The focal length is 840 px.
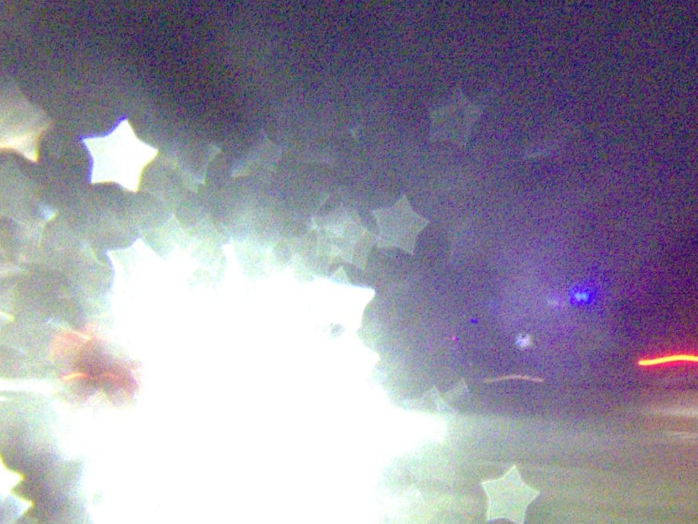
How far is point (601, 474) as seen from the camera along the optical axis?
984 cm

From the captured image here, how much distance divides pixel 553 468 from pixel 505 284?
65.9 meters

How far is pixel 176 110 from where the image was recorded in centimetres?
148

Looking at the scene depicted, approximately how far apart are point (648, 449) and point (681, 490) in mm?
2539

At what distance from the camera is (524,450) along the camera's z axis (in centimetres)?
1245

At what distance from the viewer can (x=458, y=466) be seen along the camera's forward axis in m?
10.8

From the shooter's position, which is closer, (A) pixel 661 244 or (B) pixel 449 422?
(B) pixel 449 422

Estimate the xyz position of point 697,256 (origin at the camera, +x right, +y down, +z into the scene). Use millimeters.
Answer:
(23032, -359, 54384)

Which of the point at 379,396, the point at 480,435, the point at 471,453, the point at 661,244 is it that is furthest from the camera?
the point at 661,244

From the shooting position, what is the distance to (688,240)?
190 ft

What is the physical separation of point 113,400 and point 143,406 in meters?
0.50

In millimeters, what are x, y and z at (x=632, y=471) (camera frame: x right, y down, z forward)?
(3507, 2500, 9963)

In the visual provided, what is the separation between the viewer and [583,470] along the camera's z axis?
398 inches

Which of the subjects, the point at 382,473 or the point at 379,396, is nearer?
the point at 382,473

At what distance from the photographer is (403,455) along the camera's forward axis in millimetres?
12065

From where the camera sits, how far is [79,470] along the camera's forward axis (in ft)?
37.5

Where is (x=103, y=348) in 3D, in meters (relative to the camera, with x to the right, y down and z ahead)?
(-22.82, 7.88, 79.11)

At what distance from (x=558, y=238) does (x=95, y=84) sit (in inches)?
2970

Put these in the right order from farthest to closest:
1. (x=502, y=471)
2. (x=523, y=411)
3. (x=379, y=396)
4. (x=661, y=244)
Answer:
(x=661, y=244) → (x=379, y=396) → (x=523, y=411) → (x=502, y=471)

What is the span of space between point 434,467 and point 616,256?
4287 centimetres

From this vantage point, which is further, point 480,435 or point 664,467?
point 480,435

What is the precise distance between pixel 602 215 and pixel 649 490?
71.3 meters

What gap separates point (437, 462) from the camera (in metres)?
11.4
